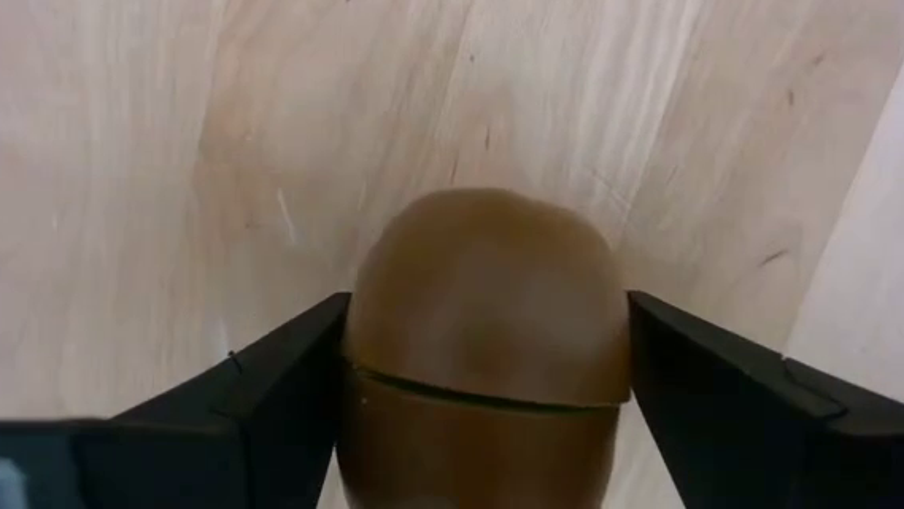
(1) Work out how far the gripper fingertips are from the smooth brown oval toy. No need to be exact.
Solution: approx. 3 centimeters
